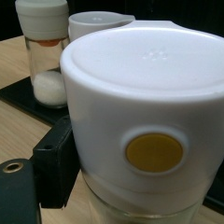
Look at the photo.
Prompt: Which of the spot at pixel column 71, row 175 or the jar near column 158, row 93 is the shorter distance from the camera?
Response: jar near column 158, row 93

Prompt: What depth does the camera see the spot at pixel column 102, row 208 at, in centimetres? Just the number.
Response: 7.3

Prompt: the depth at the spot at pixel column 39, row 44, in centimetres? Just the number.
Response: 24.2

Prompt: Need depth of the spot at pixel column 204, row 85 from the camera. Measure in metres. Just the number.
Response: 0.042

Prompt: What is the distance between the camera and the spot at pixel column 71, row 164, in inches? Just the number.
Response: 3.0

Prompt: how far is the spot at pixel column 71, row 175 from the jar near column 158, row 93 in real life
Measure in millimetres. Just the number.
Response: 53

